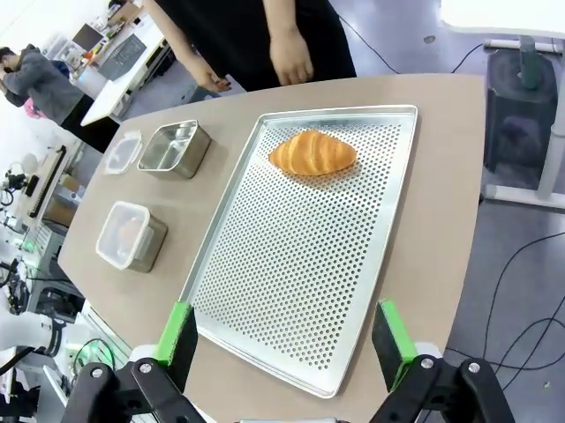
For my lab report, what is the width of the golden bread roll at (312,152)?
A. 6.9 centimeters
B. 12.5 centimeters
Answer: A
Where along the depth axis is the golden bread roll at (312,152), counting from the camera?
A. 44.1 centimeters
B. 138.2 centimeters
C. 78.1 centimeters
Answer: A
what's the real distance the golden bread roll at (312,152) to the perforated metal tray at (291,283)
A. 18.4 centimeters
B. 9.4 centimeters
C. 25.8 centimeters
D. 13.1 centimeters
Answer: A
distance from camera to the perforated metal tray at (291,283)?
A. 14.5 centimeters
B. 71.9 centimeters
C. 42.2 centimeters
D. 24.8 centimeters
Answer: C
